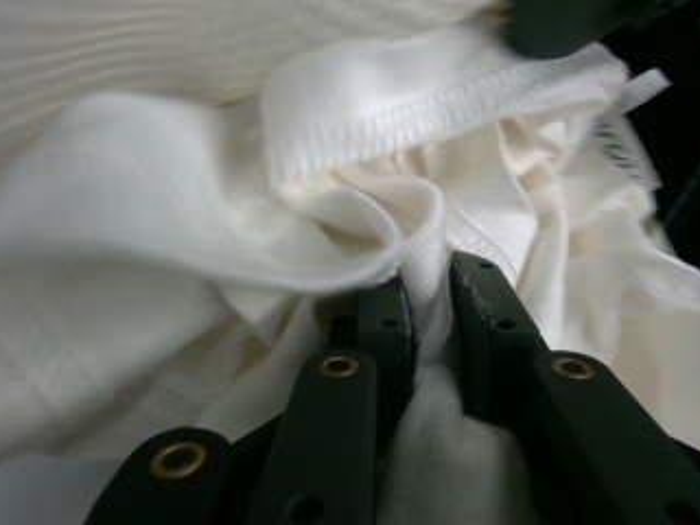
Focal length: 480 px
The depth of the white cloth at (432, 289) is 9 cm.
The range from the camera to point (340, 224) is 9 cm.
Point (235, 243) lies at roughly 9 cm from the camera.
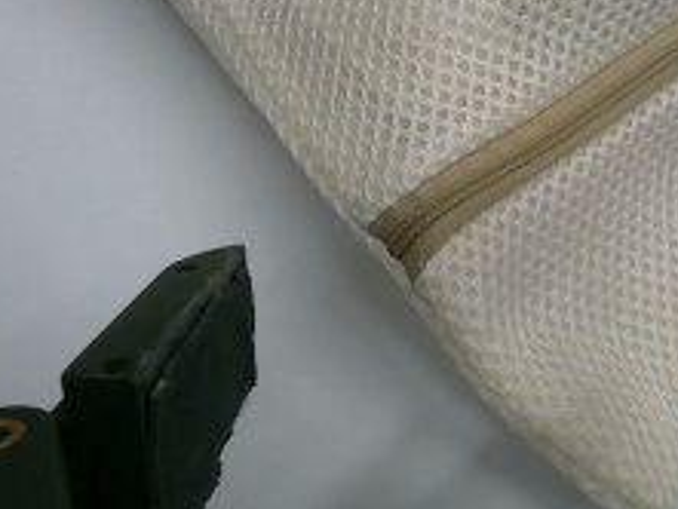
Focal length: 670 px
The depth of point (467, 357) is 15 cm.
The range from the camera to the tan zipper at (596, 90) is 17 cm.
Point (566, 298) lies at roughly 16 cm from the camera.
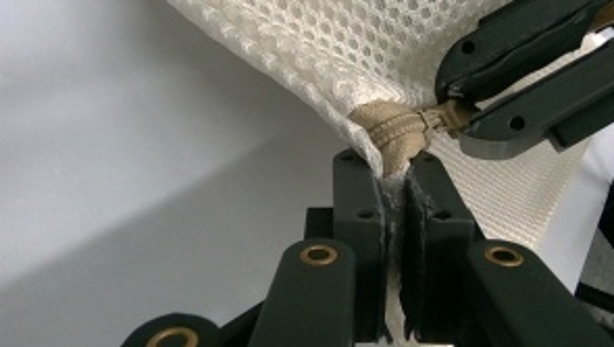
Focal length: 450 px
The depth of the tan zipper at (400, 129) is 10 cm.
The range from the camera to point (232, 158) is 14 cm.
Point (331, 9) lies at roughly 12 cm from the camera.
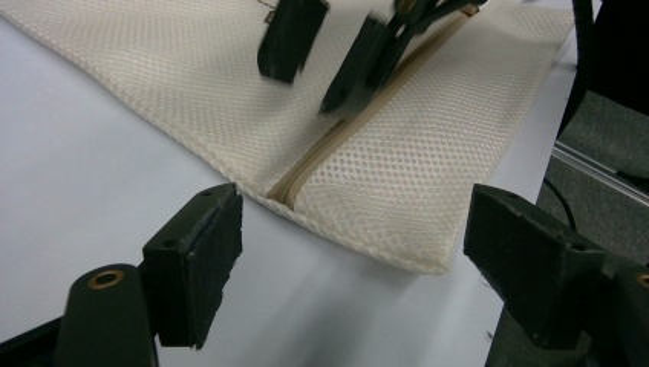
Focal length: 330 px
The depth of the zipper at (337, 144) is 19 cm.
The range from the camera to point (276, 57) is 15 cm.
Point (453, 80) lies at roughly 24 cm from the camera.
